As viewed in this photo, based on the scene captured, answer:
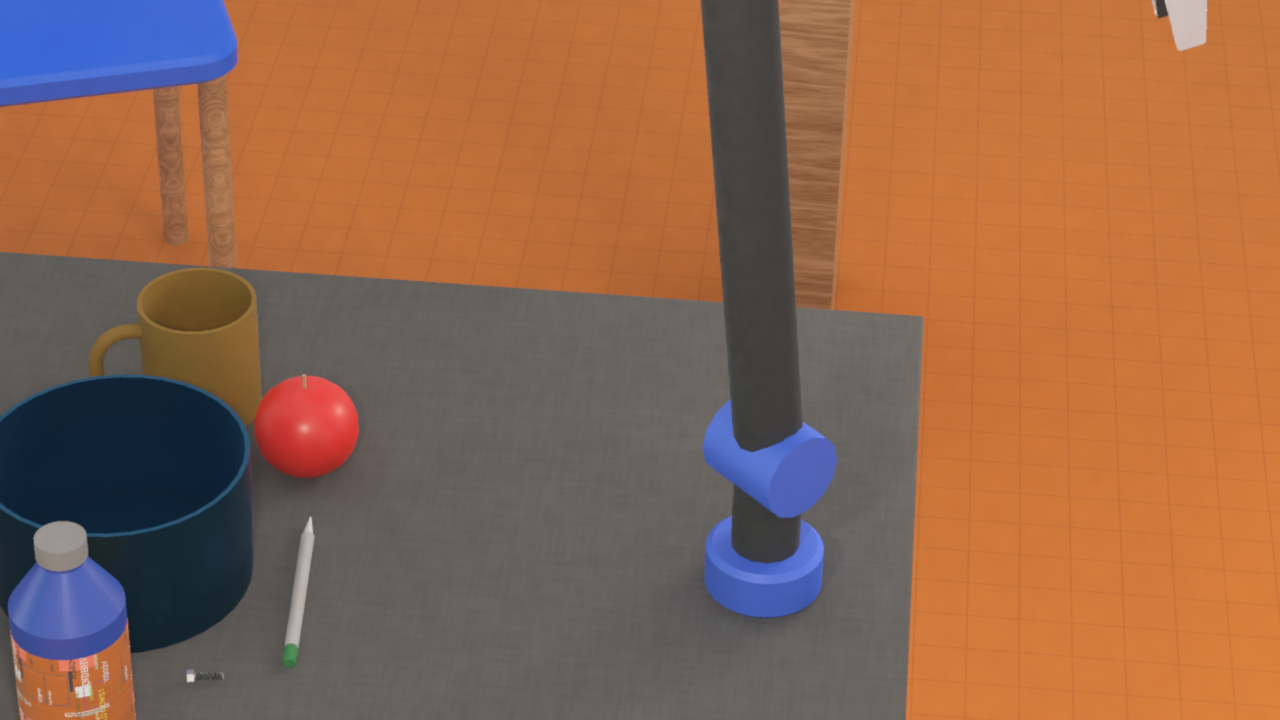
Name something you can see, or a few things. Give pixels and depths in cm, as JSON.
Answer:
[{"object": "pen", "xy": [298, 597], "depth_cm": 211.1}, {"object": "pot", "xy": [130, 483], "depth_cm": 220.1}]

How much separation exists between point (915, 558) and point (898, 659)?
125.3cm

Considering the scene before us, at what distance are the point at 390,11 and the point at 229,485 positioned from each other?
7.294 feet

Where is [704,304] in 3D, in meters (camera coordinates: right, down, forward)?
(0.047, -0.040, 2.406)

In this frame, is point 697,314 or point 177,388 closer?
point 177,388

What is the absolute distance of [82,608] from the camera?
191.9cm

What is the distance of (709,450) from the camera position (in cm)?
208.4

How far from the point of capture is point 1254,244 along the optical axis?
381.9cm

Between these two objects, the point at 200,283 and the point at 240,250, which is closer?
the point at 200,283

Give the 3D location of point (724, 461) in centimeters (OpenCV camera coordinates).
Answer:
(5.3, 6.3, 207.5)

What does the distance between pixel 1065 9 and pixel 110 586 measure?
2.54 m

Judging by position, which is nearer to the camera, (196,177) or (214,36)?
(214,36)

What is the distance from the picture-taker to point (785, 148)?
192.6 cm

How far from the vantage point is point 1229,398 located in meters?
3.57

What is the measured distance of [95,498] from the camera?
2.20 m

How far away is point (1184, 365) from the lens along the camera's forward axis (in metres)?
3.62

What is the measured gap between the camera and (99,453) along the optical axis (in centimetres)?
218.3

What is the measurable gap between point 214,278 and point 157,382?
143 millimetres
